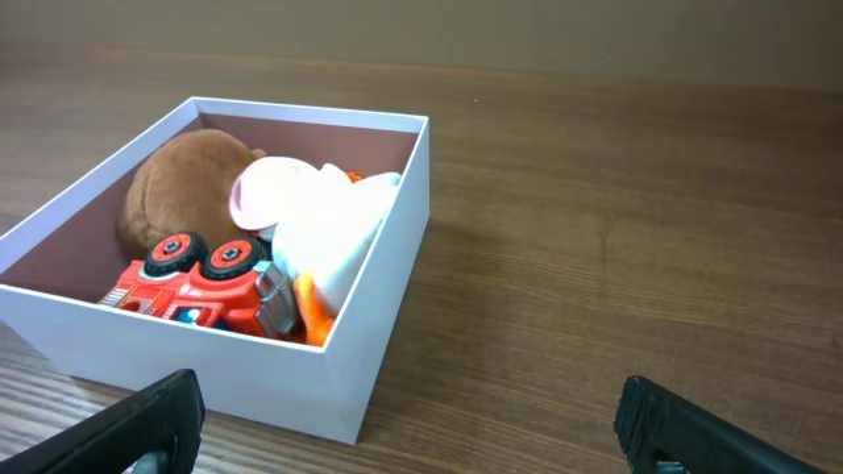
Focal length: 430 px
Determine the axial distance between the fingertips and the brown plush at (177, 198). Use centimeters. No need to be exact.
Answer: about 18 cm
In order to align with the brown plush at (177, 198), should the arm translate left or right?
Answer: left
